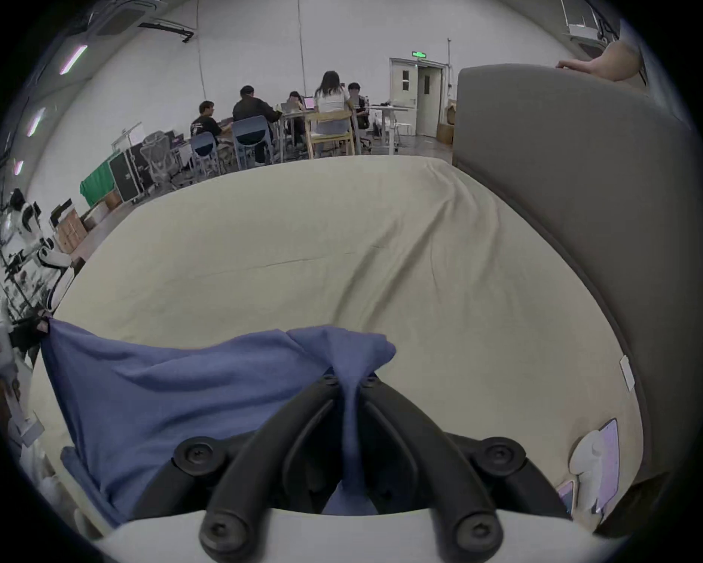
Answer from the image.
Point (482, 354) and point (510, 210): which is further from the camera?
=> Of the pair point (482, 354) and point (510, 210), the one farther out is point (510, 210).
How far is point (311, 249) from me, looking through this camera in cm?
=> The distance from the camera to point (311, 249) is 41.4 cm.
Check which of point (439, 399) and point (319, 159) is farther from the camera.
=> In terms of distance to the camera, between point (439, 399) and point (319, 159) the larger belongs to point (319, 159).
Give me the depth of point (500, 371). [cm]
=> The estimated depth of point (500, 371) from the camera is 22.6 cm.
